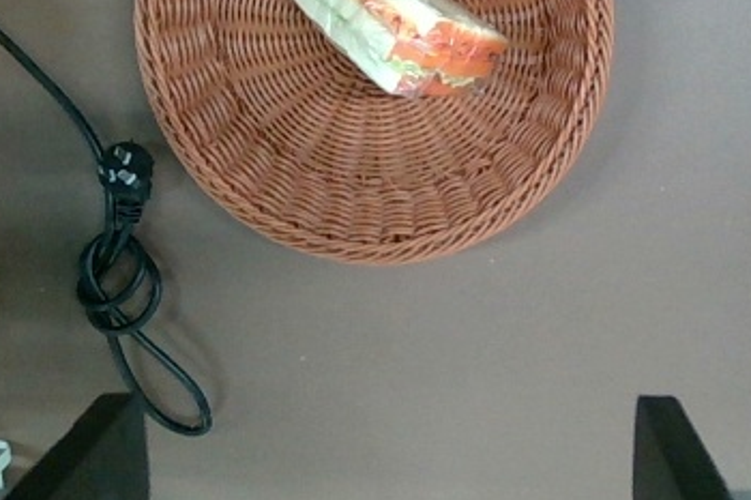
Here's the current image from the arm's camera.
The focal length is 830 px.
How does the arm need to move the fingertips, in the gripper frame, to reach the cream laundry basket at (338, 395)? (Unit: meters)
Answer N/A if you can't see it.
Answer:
N/A
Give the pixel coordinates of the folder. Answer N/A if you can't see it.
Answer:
N/A
To get my fingers lined up with the round reddish-brown wicker basket at (228, 153), which way and how far do I move sideways? (Unit: meters)
Answer N/A if you can't see it.
Answer:
left: 0.136 m
Give the pixel coordinates of the sandwich. Answer N/A if you can't see it.
Answer:
(389, 13)
